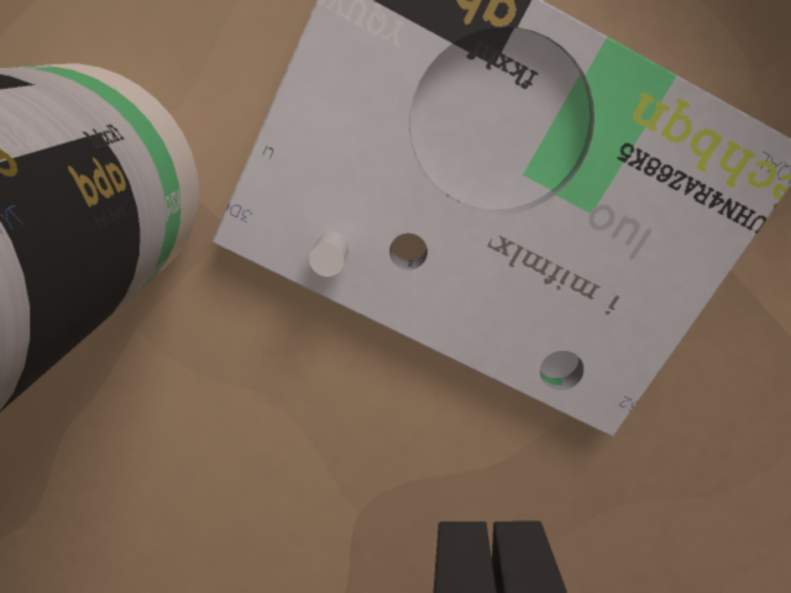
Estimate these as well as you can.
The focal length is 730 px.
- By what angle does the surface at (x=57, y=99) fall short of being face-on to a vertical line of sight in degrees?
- 90°
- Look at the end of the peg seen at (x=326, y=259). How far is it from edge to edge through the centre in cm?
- 0.9 centimetres
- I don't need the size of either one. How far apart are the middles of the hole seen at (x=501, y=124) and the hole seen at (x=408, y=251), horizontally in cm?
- 3.9 centimetres
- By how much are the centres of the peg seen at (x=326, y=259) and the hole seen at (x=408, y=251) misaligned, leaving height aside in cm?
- 2.0 centimetres
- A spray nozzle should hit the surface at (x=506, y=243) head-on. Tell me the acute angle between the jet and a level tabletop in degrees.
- 90°
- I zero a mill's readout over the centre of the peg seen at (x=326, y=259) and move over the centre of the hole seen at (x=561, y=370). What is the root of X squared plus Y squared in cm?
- 7.0 centimetres
